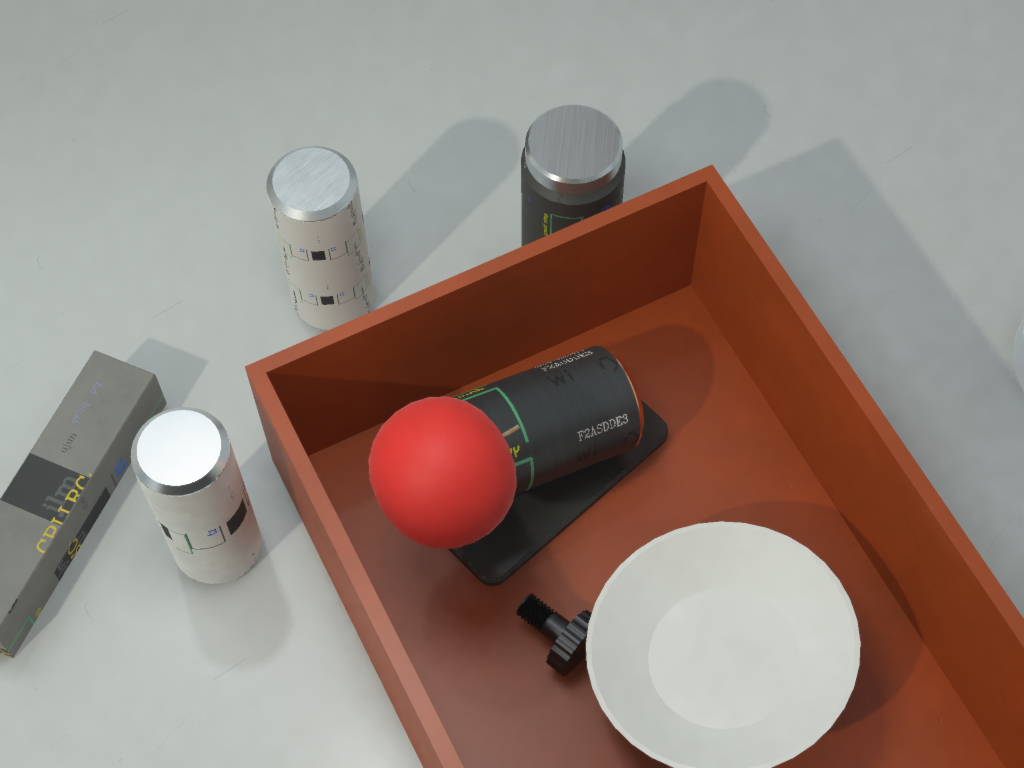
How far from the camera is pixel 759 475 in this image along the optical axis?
1070 millimetres

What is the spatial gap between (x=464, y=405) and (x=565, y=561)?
6.35 inches

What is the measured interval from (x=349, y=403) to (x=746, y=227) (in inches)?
10.12

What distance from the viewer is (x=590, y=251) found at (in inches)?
40.75

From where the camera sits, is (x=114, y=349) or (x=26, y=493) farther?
(x=114, y=349)

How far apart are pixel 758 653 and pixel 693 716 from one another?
0.052 metres

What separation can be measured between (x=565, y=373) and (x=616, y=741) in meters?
0.212

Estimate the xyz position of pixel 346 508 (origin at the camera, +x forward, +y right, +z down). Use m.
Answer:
(1.062, -0.100, 0.075)

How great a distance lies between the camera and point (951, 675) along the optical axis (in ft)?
3.280

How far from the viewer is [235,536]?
3.272 feet

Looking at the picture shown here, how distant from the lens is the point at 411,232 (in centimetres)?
115.9

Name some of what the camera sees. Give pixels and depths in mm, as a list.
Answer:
- plate (723,647): 986 mm

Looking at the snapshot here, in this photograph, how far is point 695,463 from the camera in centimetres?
107.4

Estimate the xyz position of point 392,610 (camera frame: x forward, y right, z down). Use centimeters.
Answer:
(103.0, -7.0, 13.3)

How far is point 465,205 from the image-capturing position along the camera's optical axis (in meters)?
1.169

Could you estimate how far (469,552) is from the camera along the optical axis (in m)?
1.038

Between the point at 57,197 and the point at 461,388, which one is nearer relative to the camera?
the point at 461,388
